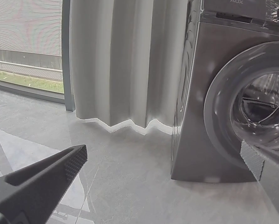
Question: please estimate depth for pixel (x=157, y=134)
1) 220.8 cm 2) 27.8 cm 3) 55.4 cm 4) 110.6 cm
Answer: 4

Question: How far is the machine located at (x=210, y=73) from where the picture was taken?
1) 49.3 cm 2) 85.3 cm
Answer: 1

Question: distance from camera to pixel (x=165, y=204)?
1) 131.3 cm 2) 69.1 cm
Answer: 2

